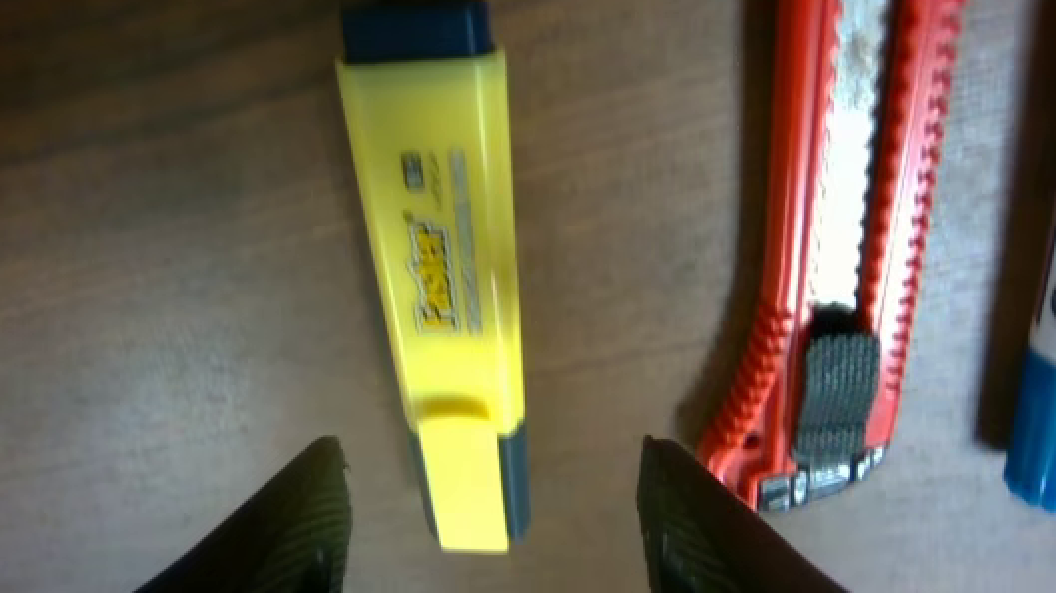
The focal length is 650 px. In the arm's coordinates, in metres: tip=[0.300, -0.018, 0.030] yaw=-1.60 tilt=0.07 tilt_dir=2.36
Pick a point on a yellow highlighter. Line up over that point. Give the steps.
Yellow highlighter: pixel (420, 66)
Spot straight below the gripper: (505, 350)
Offset right in the picture ~ -0.013 m
Offset up in the picture ~ 0.053 m
Picture right, in the arm's axes = (cos(yaw), sin(yaw)) = (cos(-1.60), sin(-1.60)) = (-0.029, -1.000)
Picture up, in the arm's axes = (-sin(yaw), cos(yaw)) = (1.000, -0.029)
Move = offset right * picture right + offset up * picture up = -0.013 * (-0.029, -1.000) + 0.053 * (1.000, -0.029) = (0.053, 0.011) m
New position = tip + move = (0.300, -0.018) + (0.053, 0.011) = (0.353, -0.007) m
Distance to move = sqrt(0.053**2 + 0.011**2) = 0.054 m
Lined up already (within 0.02 m)? 0.054 >= 0.02, so no
